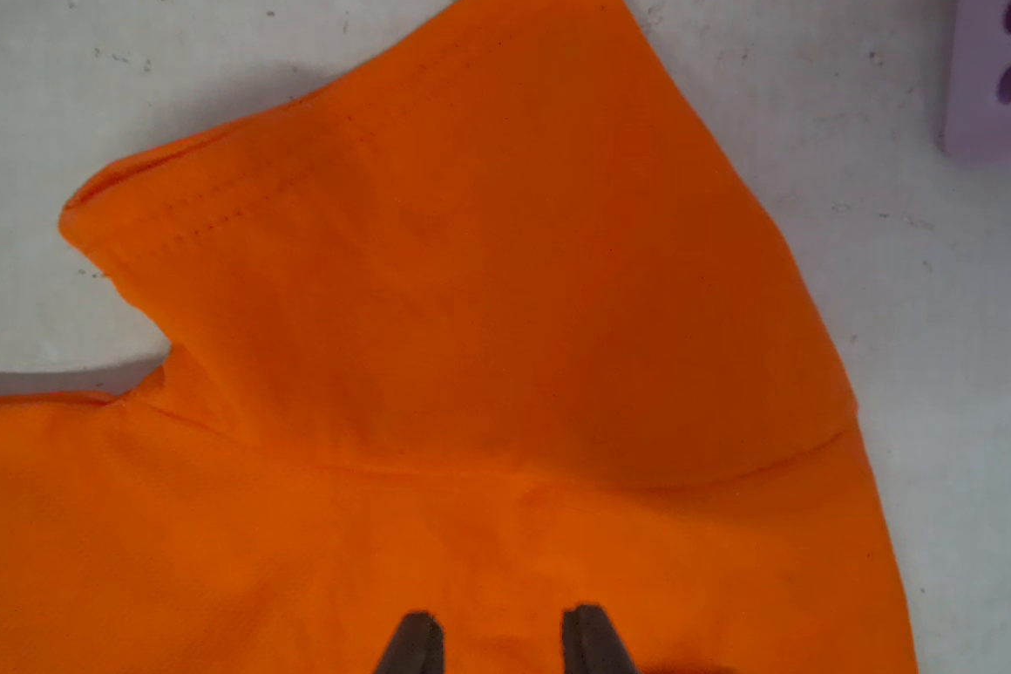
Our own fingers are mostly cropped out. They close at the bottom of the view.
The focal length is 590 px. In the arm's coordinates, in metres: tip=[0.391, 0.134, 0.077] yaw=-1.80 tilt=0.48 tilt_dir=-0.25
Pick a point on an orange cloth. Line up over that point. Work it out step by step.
Orange cloth: pixel (495, 400)
Spot straight below the gripper: (501, 521)
Error right in the picture ≈ -0.002 m
Error up in the picture ≈ 0.029 m
Picture right, in the arm's axes = (cos(yaw), sin(yaw)) = (cos(-1.80), sin(-1.80)) = (-0.227, -0.974)
Picture up, in the arm's axes = (-sin(yaw), cos(yaw)) = (0.974, -0.227)
Move = error right * picture right + error up * picture up = -0.002 * (-0.227, -0.974) + 0.029 * (0.974, -0.227) = (0.029, -0.005) m
New position = tip + move = (0.391, 0.134) + (0.029, -0.005) = (0.420, 0.129) m
Distance to move = sqrt(0.029^2 + (-0.005)^2) = 0.029 m
Already lined up (within 0.02 m)? 0.029 >= 0.02, so no
